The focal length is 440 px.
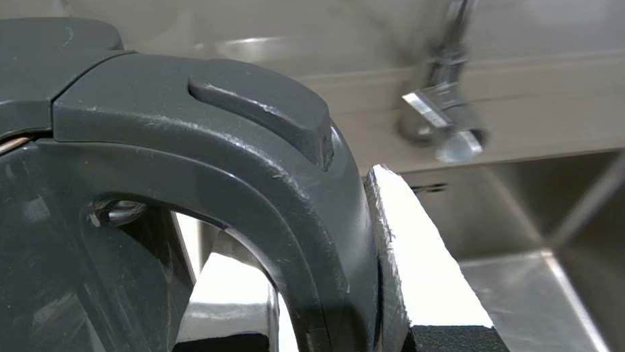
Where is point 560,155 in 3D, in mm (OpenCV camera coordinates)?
(273, -22, 508)

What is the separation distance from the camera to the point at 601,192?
22.06 inches

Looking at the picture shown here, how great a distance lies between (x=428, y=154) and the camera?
0.49 m

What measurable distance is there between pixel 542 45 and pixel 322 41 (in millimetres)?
256

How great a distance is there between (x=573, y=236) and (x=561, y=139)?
0.17 m

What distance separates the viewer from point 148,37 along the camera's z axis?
0.40m

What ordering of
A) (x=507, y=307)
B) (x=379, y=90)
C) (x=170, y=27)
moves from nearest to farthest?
1. (x=170, y=27)
2. (x=379, y=90)
3. (x=507, y=307)

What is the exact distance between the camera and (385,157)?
490 mm

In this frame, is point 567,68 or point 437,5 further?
point 567,68

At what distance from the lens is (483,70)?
0.53 m

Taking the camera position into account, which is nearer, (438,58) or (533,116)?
(438,58)

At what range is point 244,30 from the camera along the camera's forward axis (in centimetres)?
41.8

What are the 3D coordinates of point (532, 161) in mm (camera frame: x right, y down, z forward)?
(240, -15, 504)

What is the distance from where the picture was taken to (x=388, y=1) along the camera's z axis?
0.43 meters

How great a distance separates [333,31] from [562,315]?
1.601 feet

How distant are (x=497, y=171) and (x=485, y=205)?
5.7 centimetres

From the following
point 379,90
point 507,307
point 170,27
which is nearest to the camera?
point 170,27

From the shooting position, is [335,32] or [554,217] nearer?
[335,32]

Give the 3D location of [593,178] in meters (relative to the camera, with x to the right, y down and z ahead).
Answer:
(0.331, 0.003, 0.544)

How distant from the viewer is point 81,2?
1.186 feet

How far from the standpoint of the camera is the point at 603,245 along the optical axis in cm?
57.0

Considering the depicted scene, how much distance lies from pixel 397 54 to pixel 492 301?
36.7cm

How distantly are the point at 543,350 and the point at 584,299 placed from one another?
9.2 cm
